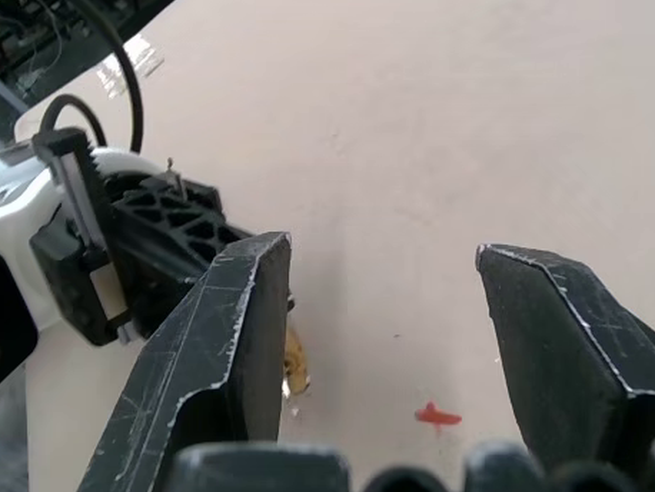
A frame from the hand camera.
How far from the camera would you say the spot at pixel (336,138) is? Tell me briefly.
Approximately 320 mm.
How far from the camera would you say the spot at pixel (65,216) is? Tell me briefly.
Approximately 186 mm.
How far from the camera would you say the spot at pixel (225,160) is? Tell me briefly.
Approximately 361 mm.
How far from the camera would you say the spot at pixel (353,142) is? Tell me briefly.
Approximately 310 mm.
How far from the camera would you say the spot at pixel (529,182) is? Tell me briefly.
Approximately 236 mm.
How far from the camera would you say the spot at pixel (597,15) is? Tell me briefly.
Approximately 283 mm.
Estimate the distance between the camera and the spot at pixel (342,404). Tell me briefly.
214 mm, roughly.
Distance of the spot at pixel (597,15) relative to the spot at pixel (353,142)? Tell me briefly.
My estimate is 142 mm.
